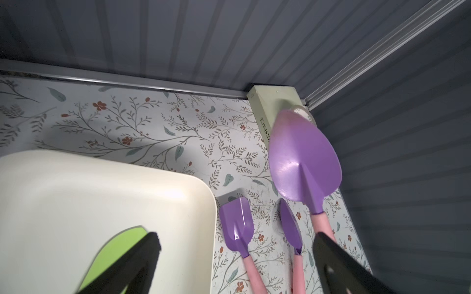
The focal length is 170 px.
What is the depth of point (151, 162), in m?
0.30
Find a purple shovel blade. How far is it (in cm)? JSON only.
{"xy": [234, 211], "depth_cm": 32.5}
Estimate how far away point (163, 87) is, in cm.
37.8
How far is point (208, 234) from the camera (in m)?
0.26
